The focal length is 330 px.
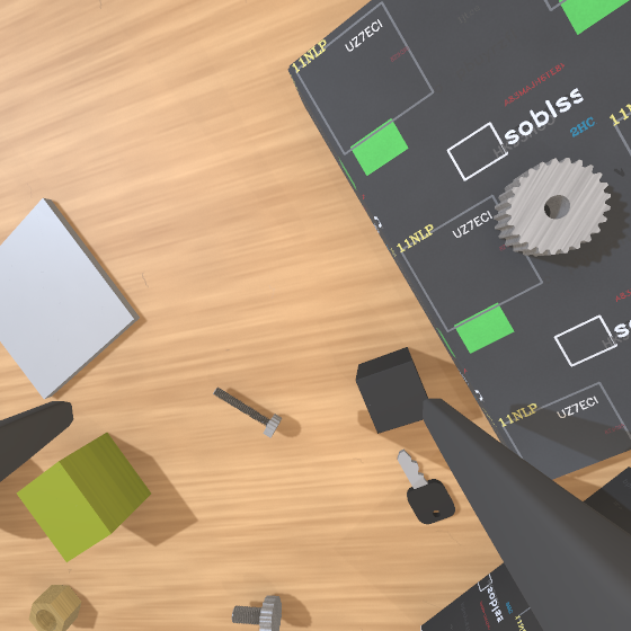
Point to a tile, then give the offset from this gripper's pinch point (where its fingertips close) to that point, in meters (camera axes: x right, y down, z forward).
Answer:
[55,300], offset (-0.133, -0.039, 0.093)

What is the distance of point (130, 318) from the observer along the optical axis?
190 mm

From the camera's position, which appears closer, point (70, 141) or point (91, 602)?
point (70, 141)

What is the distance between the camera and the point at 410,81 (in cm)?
12.5

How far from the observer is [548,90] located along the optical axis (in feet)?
0.386

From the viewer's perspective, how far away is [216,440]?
197 mm

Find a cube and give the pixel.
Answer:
(391, 390)

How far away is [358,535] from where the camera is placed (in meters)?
0.188

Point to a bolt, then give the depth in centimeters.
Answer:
[250, 411], 18.2 centimeters

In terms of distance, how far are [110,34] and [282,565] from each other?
1.020 ft

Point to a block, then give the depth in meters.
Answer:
[85,496], 0.179 meters

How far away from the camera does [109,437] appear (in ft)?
0.687

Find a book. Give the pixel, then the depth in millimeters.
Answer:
[442,176], 127 millimeters

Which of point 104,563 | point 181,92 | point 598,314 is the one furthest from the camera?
point 104,563

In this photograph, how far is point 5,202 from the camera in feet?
0.659

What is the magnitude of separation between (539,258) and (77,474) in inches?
9.69

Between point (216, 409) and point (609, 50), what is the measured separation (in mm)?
228

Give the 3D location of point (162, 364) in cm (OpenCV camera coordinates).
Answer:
(-9.0, 2.9, 19.6)

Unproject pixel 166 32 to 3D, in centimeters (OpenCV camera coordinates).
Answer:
(-7.6, -14.4, 17.0)

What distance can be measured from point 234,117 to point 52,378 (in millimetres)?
188

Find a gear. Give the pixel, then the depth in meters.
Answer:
(565, 204), 0.113 meters

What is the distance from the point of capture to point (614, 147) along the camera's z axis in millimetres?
116

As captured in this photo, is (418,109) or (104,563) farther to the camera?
(104,563)
